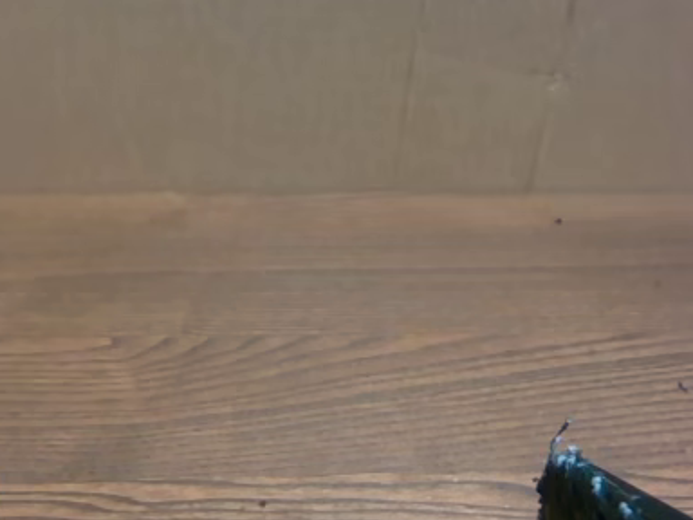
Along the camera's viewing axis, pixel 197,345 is 381 mm out.
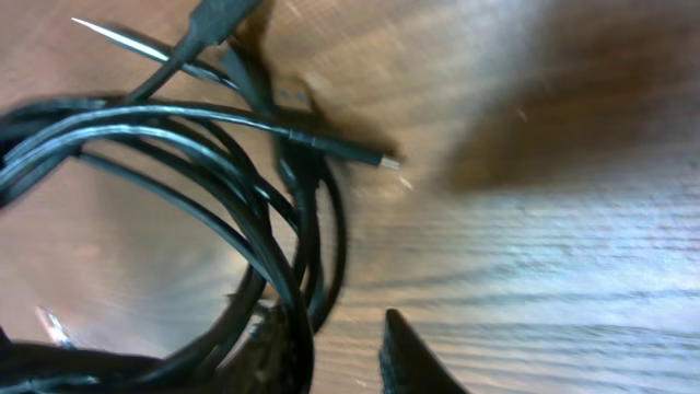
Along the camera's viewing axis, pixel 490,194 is 111 mm out.
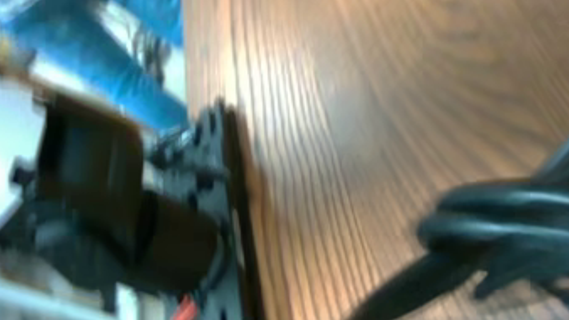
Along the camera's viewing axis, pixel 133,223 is 300 mm out.
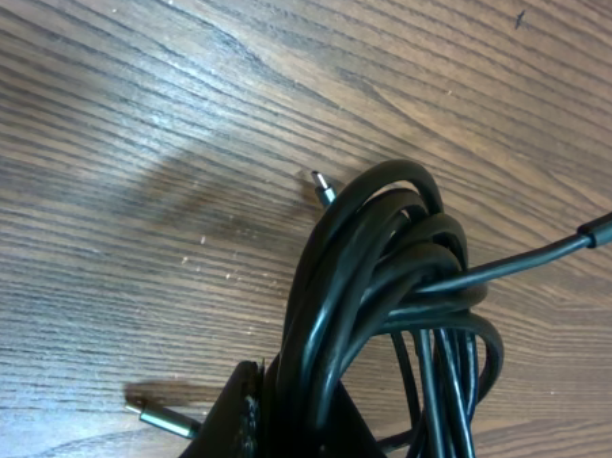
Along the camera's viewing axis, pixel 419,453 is 136 mm out.
